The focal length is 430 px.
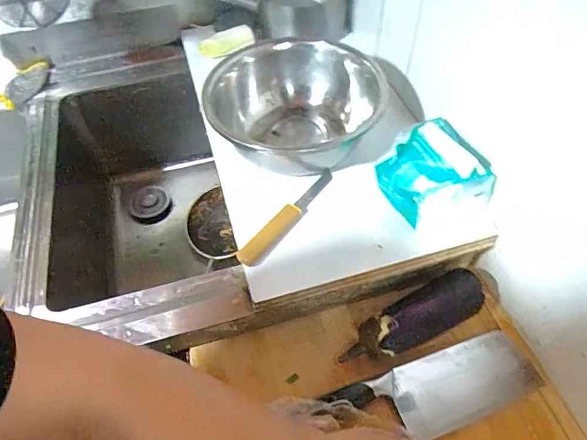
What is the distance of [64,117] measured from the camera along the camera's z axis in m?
0.810

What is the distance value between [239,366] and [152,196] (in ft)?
1.677

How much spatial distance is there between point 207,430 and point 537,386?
0.397 m

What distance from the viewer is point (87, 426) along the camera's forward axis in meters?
0.242

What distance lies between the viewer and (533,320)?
1.698 ft

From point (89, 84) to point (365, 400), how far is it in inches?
28.58

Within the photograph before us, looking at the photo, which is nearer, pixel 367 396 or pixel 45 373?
pixel 45 373

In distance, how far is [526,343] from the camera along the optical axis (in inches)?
20.58

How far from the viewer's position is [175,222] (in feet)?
2.867

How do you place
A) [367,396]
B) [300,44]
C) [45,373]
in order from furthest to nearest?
1. [300,44]
2. [367,396]
3. [45,373]

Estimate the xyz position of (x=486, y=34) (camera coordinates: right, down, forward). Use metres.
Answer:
(0.258, -0.248, 0.585)

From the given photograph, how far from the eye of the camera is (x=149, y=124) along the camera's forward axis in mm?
870

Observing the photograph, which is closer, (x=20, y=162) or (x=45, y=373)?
(x=45, y=373)

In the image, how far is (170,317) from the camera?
1.622ft

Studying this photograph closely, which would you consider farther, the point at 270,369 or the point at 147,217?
the point at 147,217

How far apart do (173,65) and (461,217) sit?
59.5 centimetres

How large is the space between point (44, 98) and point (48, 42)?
0.107 m

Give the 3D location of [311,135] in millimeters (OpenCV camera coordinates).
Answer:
(27, -125, 643)

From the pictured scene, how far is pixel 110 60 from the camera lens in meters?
0.841

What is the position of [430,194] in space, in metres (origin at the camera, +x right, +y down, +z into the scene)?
(0.156, -0.029, 0.499)

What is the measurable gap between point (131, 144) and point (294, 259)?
0.558 metres

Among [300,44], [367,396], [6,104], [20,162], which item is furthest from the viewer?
[20,162]

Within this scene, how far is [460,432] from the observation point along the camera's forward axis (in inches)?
18.26
